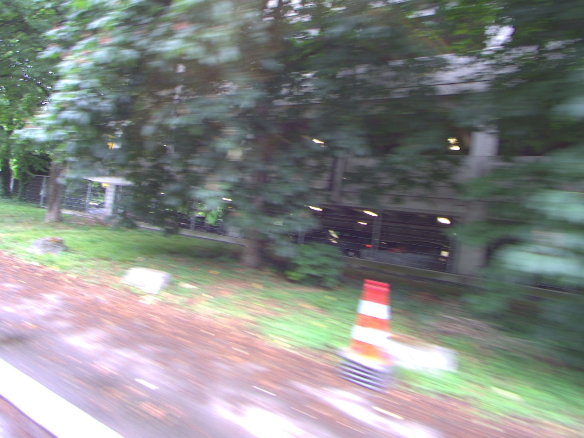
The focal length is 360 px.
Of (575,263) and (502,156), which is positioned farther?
(502,156)

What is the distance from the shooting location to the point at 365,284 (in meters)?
7.99

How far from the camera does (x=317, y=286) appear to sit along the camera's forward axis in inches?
279

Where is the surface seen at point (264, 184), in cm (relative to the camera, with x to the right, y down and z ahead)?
(-62, -72, 790)

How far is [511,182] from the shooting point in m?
5.18

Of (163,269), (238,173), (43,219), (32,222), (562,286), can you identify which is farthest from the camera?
(43,219)

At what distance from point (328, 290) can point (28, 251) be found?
20.1ft

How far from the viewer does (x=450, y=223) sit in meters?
17.3

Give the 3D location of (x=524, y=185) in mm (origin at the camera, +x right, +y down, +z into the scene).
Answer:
(3069, -424, 4965)

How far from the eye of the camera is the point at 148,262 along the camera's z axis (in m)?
7.54

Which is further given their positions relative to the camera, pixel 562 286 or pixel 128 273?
pixel 128 273

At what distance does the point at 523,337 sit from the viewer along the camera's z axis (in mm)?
5338

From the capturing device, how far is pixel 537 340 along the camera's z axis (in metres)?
5.21

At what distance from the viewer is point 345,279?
26.8 feet

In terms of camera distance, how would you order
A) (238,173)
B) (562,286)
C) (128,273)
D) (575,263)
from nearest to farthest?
(575,263)
(562,286)
(238,173)
(128,273)

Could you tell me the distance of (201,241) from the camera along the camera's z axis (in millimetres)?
11942

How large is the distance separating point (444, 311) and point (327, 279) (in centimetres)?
211

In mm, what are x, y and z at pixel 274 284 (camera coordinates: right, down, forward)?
(-329, 1180, 6657)

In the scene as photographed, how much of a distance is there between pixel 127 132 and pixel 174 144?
5.40ft

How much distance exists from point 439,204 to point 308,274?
17.4ft

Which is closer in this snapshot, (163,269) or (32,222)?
(163,269)

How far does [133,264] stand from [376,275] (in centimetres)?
632

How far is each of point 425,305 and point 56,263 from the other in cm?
698
